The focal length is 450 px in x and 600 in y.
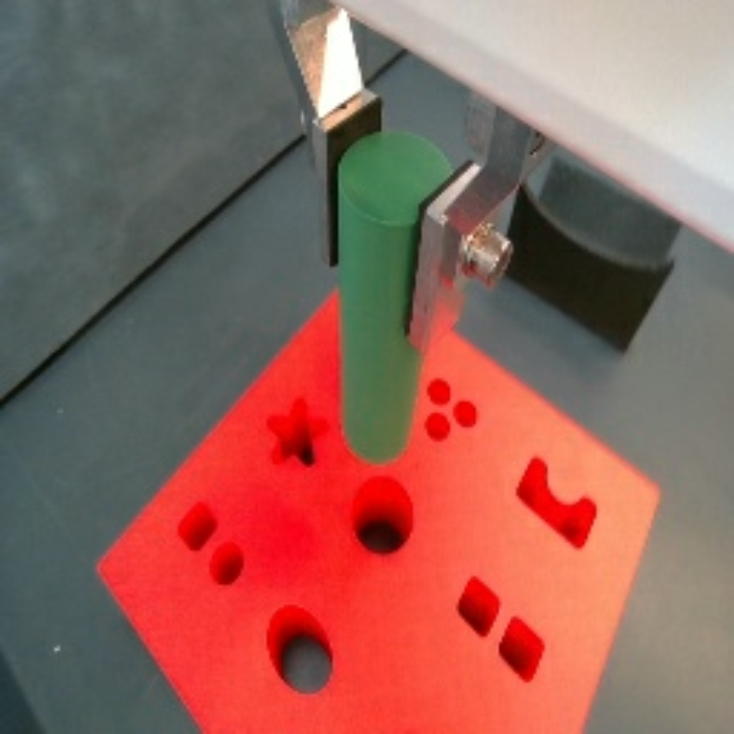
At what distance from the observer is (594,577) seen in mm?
238

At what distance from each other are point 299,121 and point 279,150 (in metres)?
0.038

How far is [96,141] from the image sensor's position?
38.2 centimetres

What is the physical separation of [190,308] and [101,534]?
15.7 cm

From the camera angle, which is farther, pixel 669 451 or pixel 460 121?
pixel 460 121

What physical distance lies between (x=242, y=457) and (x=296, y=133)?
1.074 feet

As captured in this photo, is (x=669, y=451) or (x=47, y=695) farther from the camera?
(x=669, y=451)

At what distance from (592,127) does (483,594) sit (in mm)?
217

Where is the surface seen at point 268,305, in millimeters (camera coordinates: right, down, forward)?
(-79, -43, 393)

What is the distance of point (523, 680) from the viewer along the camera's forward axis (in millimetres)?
216

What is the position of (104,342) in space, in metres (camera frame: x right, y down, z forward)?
(-0.214, -0.017, 0.377)

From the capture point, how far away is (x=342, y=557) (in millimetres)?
244

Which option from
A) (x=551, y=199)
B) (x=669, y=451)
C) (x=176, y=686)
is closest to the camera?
(x=176, y=686)

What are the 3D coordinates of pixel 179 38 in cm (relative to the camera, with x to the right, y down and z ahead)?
(-17.0, -23.6, 42.2)

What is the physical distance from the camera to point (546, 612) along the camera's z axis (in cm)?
23.1

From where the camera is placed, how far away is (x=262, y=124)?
0.472 metres

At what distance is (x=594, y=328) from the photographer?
0.376 meters

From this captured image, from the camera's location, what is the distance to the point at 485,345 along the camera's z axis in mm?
374

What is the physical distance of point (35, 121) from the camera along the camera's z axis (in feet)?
1.176

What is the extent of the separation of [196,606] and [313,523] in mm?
69

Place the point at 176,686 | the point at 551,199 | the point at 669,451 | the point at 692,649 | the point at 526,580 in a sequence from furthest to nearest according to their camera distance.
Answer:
the point at 551,199, the point at 669,451, the point at 692,649, the point at 526,580, the point at 176,686

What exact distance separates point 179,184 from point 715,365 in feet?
1.581

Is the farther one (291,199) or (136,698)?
(291,199)
